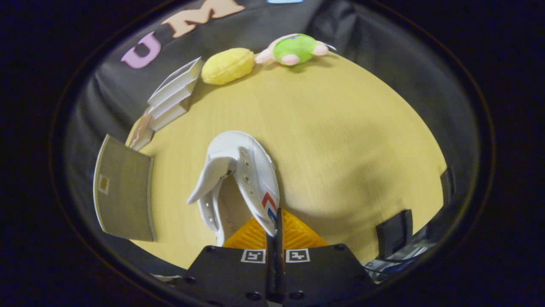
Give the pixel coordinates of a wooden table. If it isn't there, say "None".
(340, 140)
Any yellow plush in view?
Yep
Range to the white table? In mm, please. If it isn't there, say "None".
None
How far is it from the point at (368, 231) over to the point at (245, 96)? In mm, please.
390
